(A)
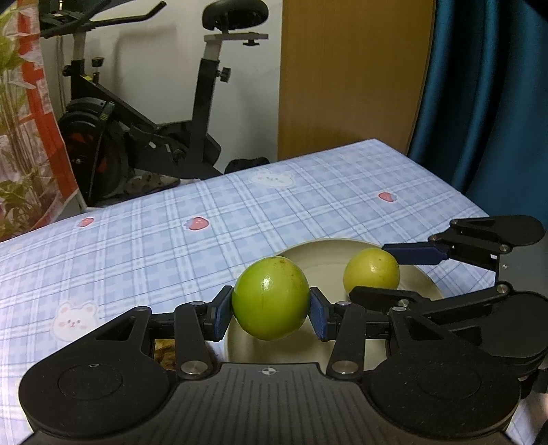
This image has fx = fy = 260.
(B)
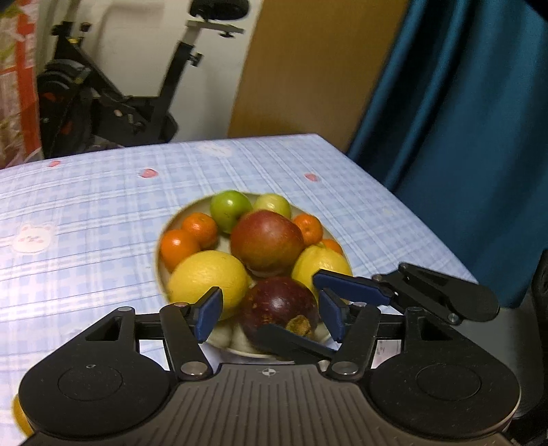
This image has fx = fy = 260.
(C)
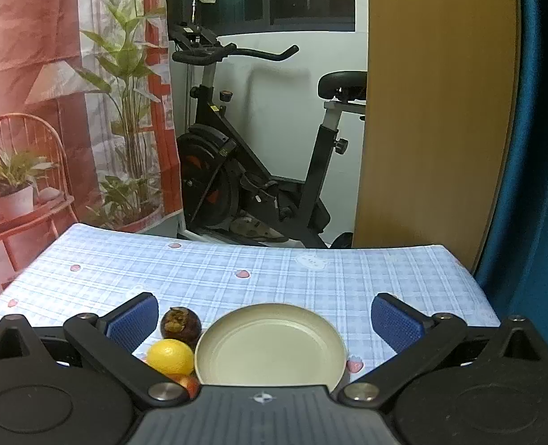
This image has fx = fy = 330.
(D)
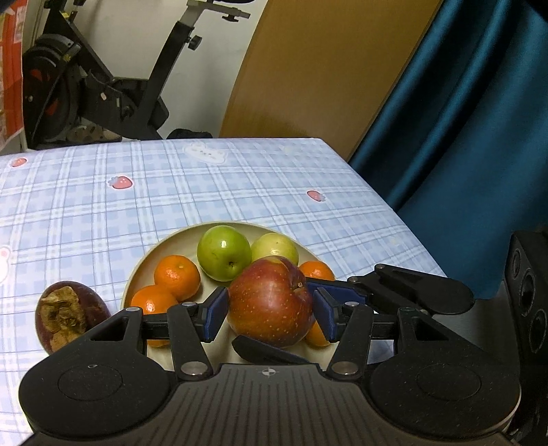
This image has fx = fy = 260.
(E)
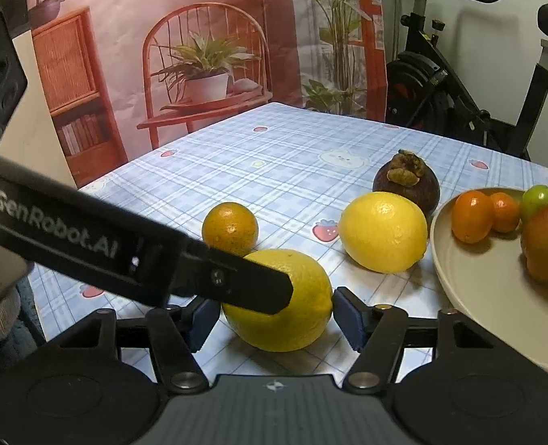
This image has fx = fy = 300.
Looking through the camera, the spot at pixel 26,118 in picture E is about 68.6 centimeters away.
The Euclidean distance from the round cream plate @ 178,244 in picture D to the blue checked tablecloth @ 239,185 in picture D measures 14.7 centimeters.
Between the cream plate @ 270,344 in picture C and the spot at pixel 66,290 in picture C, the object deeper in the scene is the spot at pixel 66,290 in picture C.
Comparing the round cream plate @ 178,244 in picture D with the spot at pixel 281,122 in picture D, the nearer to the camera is the round cream plate @ 178,244 in picture D.
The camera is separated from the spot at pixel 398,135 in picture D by 53.1 centimeters.
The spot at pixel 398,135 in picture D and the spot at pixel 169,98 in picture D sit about 100.0 centimeters from each other.
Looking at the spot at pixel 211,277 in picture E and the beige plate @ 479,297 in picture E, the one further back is the beige plate @ 479,297 in picture E.
